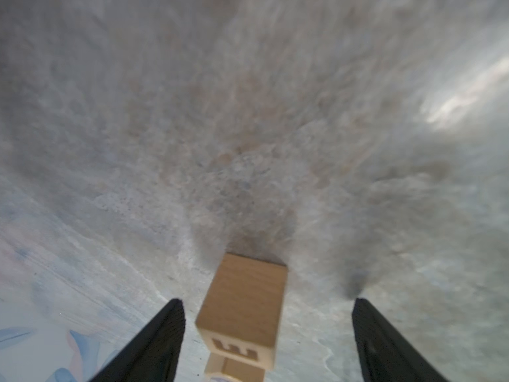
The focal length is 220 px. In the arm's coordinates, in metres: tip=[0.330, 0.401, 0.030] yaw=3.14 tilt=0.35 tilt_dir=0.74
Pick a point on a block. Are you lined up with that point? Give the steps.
Block: at (241, 309)
Where the gripper would land: (274, 310)
Error right in the picture ≈ -0.011 m
Error up in the picture ≈ 0.012 m
Picture right, in the arm's axes = (cos(yaw), sin(yaw)) = (cos(3.14), sin(3.14)) = (-1.000, 0.002)
Picture up, in the arm's axes = (-sin(yaw), cos(yaw)) = (-0.002, -1.000)
Move = error right · picture right + error up · picture up = -0.011 · (-1.000, 0.002) + 0.012 · (-0.002, -1.000) = (0.011, -0.012) m
New position = tip + move = (0.330, 0.401) + (0.011, -0.012) = (0.341, 0.389) m
Distance to move = √(0.011² + (-0.012)²) = 0.016 m
Lined up (within 0.02 m)? 0.016 < 0.02, so yes
